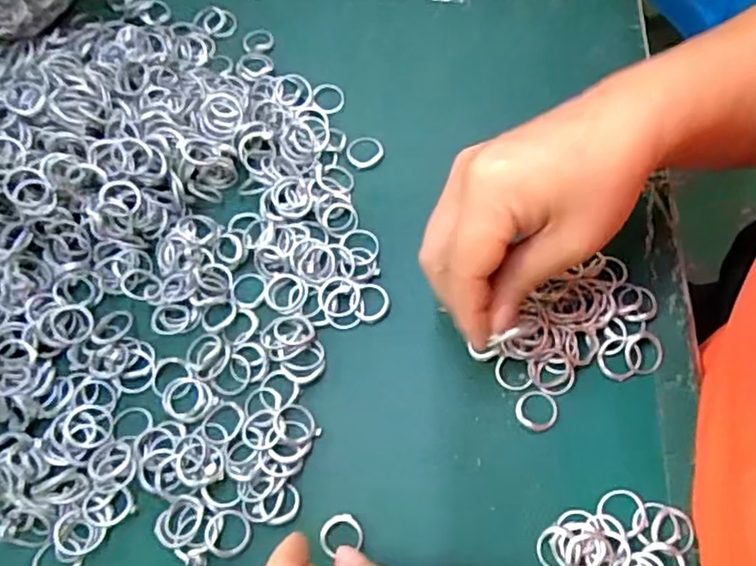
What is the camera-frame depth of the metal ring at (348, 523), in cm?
30.2
